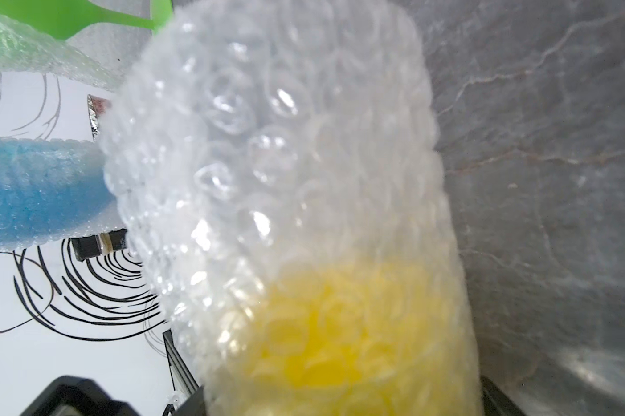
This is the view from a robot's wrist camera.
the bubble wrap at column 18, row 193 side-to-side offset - Left: 25.4 cm.
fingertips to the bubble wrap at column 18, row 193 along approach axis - 14.9 cm.
